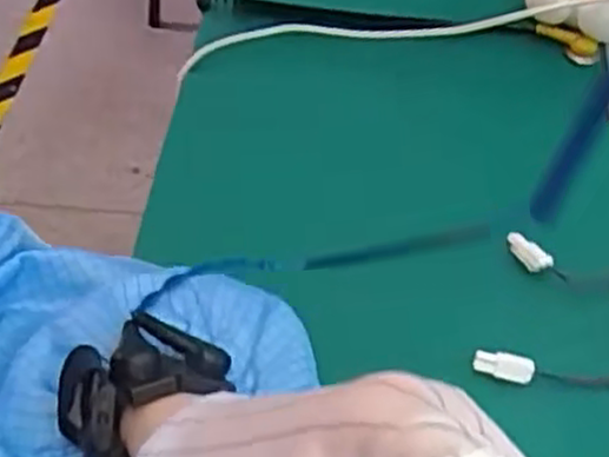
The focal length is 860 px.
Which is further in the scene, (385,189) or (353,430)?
(385,189)

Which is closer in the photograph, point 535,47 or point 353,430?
point 353,430

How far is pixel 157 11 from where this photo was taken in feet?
6.263

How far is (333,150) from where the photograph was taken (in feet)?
2.087

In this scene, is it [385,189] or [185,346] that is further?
[385,189]

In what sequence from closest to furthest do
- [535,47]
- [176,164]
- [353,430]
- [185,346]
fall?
1. [353,430]
2. [185,346]
3. [535,47]
4. [176,164]

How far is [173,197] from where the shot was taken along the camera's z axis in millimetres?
671

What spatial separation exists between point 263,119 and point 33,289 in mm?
278

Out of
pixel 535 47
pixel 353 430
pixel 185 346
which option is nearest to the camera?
pixel 353 430

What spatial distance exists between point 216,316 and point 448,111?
329 millimetres

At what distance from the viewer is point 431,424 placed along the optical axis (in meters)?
0.182

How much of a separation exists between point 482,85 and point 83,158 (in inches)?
46.31

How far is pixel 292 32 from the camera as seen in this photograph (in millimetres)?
548

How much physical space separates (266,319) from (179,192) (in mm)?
344

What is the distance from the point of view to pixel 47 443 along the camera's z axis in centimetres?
27.7

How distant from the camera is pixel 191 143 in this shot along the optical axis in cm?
63.2

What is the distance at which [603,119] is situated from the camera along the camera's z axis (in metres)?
0.511

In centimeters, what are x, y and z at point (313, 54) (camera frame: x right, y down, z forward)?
(0.7, -11.3, 56.2)

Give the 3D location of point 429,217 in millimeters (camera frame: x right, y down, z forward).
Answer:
(100, -9, 676)

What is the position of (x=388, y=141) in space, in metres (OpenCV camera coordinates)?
(0.062, -0.063, 0.626)

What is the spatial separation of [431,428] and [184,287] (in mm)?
165

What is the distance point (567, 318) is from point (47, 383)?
25.4 centimetres

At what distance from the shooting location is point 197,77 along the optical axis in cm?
58.1
